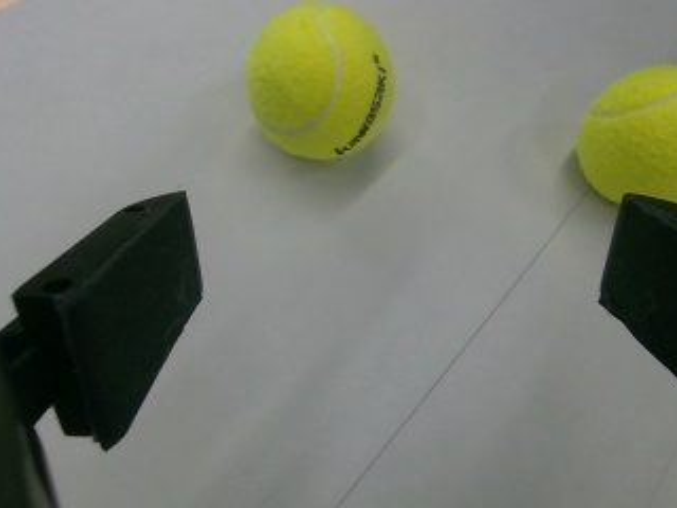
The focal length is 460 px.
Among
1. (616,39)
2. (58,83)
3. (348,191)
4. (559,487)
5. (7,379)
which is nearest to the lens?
(7,379)

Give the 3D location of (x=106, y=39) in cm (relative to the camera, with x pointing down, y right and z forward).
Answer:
(-11.7, -12.6, 25.8)

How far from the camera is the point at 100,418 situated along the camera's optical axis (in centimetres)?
7.1

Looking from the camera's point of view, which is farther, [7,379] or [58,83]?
[58,83]

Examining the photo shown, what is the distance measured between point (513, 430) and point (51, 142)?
0.804ft

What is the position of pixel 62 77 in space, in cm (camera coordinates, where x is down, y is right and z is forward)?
(-9.1, -14.1, 24.6)

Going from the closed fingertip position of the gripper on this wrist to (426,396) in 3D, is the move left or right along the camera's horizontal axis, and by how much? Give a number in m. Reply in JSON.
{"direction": "right", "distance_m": 0.023}

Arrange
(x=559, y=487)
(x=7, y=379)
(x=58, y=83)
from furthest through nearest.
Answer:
1. (x=58, y=83)
2. (x=559, y=487)
3. (x=7, y=379)

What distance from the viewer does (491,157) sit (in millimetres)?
238

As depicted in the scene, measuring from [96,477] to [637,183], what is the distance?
0.804ft

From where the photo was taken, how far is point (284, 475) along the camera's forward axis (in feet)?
0.555

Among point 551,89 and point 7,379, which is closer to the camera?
point 7,379

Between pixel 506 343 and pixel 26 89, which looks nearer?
pixel 506 343

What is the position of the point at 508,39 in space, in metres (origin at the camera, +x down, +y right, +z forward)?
(-0.134, 0.107, 0.279)

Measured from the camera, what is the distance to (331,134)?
192 millimetres

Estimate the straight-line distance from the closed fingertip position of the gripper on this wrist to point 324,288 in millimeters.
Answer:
98

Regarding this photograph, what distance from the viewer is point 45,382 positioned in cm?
6.8

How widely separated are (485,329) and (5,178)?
8.89 inches

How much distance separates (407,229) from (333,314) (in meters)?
0.055

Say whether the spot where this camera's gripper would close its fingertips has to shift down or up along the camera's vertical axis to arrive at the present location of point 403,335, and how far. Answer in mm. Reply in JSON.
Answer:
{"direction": "down", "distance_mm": 39}

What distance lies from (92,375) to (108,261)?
17 millimetres

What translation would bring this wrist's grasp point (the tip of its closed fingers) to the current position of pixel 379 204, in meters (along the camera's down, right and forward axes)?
(-0.019, 0.008, 0.115)

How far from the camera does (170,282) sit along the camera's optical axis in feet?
0.290

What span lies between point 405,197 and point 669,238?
153 millimetres

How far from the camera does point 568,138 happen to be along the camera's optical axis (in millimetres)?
247

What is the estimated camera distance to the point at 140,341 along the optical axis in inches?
3.12

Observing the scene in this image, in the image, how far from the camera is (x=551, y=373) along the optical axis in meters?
0.190
